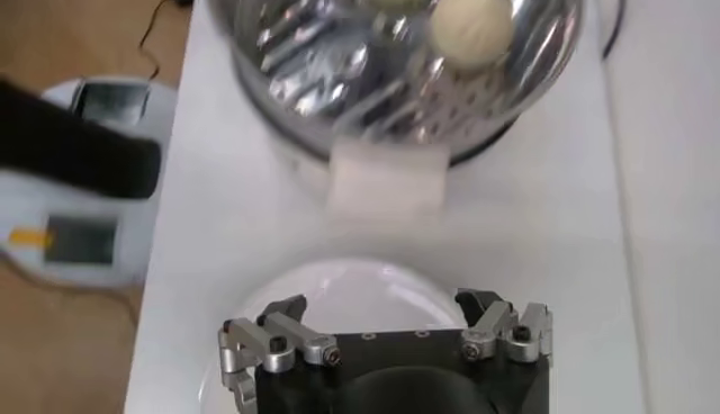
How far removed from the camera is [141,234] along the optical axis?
91.5 cm

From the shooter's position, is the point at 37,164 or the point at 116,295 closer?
the point at 37,164

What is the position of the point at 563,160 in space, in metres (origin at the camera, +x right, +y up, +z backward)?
(0.277, 0.075, -0.512)

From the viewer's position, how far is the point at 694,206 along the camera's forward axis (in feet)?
1.644

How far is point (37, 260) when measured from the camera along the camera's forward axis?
88.0 cm

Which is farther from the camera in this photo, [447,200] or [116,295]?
[116,295]

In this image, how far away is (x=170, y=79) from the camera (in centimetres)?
128.7

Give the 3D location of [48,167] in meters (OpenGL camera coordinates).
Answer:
(-0.647, 0.097, -0.754)

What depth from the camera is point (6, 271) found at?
1.094 m

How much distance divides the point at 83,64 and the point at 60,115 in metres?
0.717

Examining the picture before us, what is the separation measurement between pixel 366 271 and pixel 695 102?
533 mm

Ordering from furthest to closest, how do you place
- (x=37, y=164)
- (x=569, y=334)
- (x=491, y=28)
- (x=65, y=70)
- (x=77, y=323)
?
1. (x=65, y=70)
2. (x=77, y=323)
3. (x=37, y=164)
4. (x=569, y=334)
5. (x=491, y=28)

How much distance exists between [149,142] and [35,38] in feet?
2.645

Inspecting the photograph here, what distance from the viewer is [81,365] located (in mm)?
1058

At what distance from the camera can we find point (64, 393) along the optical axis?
1038mm

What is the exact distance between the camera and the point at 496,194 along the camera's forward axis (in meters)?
0.492

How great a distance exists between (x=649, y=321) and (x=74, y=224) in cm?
116.6

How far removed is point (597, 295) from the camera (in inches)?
18.59

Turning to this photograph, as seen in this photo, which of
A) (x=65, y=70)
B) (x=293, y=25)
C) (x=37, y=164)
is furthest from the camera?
(x=65, y=70)

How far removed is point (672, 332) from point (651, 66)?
36.9 cm

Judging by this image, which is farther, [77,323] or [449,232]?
[77,323]

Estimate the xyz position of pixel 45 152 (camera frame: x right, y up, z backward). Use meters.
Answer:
(-0.635, 0.123, -0.732)

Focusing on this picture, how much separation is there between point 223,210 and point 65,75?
50.89 inches
